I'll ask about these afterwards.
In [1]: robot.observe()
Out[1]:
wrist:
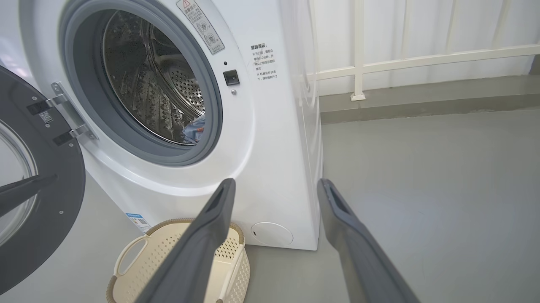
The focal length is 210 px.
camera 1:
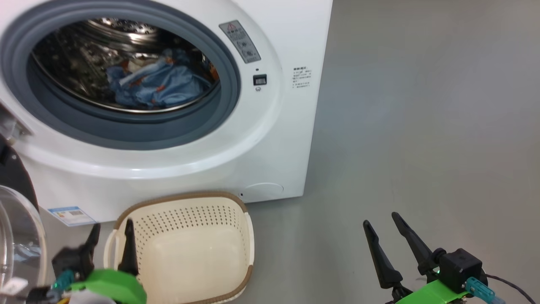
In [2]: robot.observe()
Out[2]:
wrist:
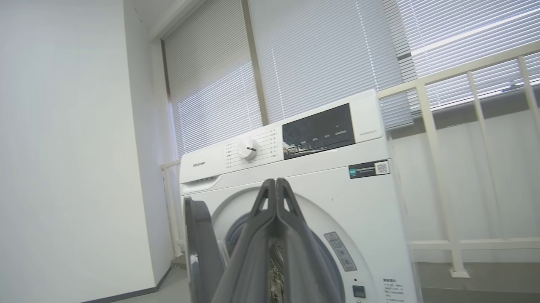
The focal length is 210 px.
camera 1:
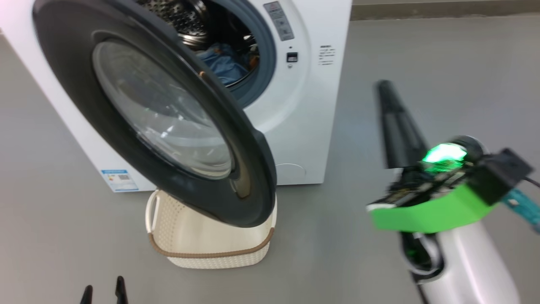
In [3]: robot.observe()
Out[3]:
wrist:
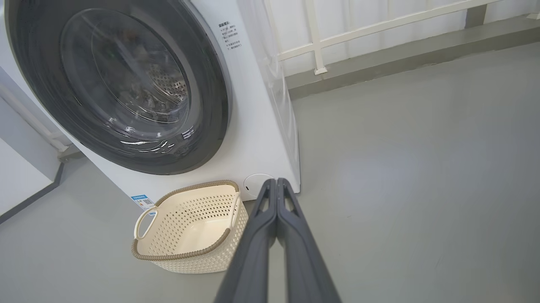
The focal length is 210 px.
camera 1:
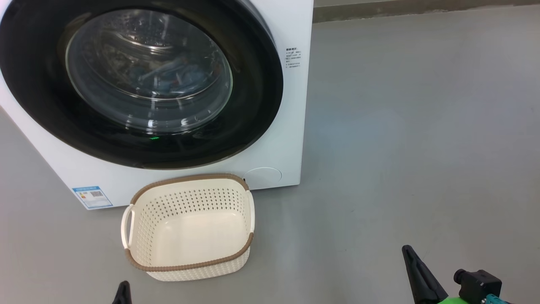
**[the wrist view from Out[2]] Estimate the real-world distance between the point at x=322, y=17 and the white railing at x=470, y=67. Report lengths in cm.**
~78.2 centimetres

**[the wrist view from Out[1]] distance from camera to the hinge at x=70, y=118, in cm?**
~40.3 centimetres

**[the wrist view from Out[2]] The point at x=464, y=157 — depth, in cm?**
~85.0 centimetres

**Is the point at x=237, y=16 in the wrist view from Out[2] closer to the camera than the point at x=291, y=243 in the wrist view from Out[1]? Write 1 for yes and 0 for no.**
0

